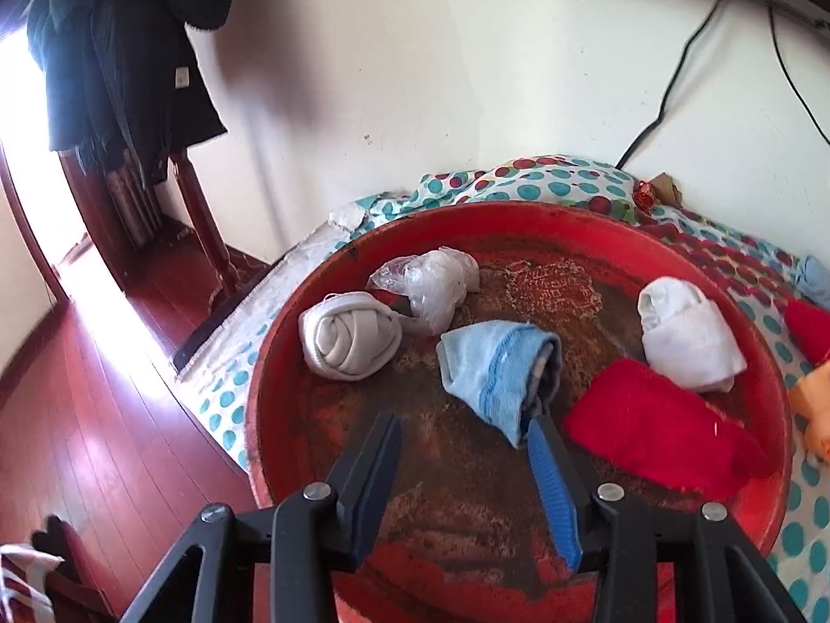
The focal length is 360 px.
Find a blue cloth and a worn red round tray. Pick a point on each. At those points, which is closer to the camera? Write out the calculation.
Blue cloth: at (490, 361), depth ≈ 16.9 cm
Worn red round tray: at (463, 589), depth ≈ 13.2 cm
Compare the depths: 13.2 < 16.9
Closer: worn red round tray
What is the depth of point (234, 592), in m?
0.046
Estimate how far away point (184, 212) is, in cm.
147.6
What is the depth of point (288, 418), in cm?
18.4
